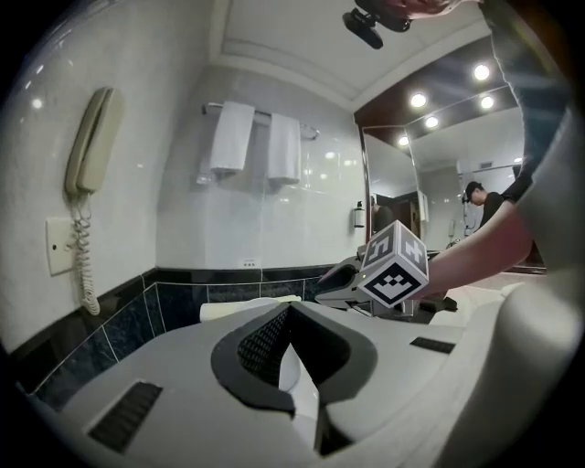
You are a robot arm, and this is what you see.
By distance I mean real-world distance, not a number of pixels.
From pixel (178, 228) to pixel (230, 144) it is 0.393 meters.
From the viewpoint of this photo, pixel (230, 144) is 0.464 meters away.
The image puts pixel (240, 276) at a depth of 0.571 meters.
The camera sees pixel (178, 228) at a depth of 0.470 meters.
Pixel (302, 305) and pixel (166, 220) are 0.629 meters apart.
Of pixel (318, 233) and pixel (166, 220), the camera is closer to pixel (166, 220).
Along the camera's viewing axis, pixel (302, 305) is 0.098 meters out.
